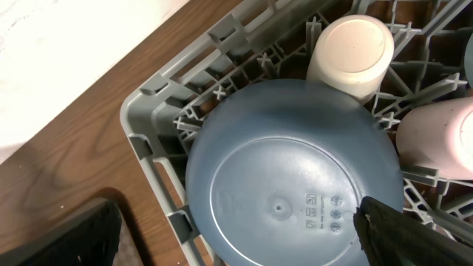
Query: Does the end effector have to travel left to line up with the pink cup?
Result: no
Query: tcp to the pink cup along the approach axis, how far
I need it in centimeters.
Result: 9.2 cm
